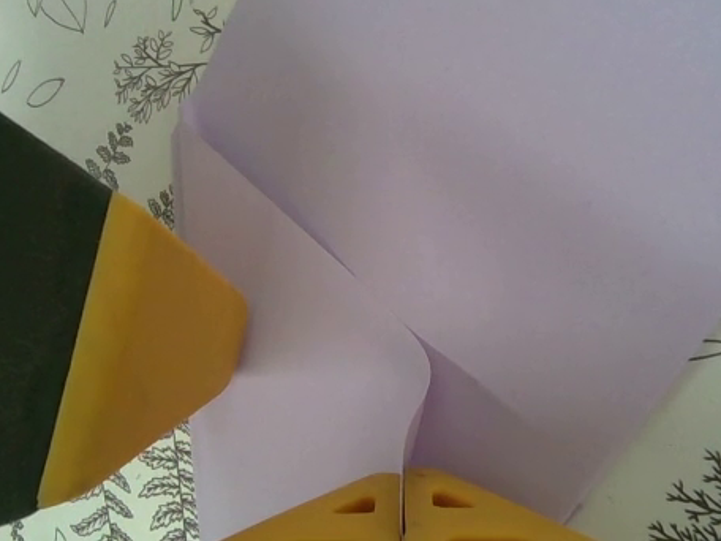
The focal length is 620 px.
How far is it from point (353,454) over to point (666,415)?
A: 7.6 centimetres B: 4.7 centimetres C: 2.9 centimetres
B
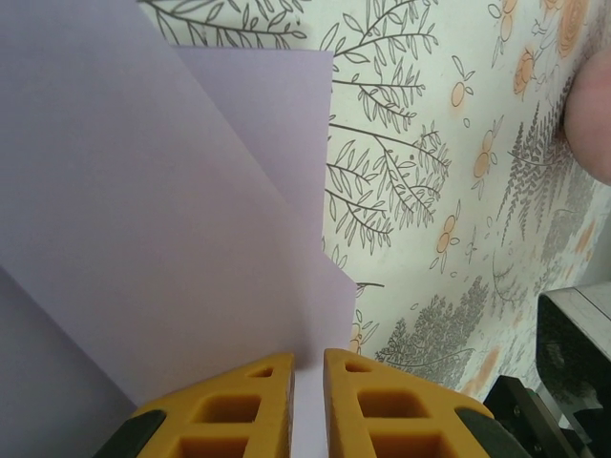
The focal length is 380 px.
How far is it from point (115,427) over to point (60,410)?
1.2 centimetres.
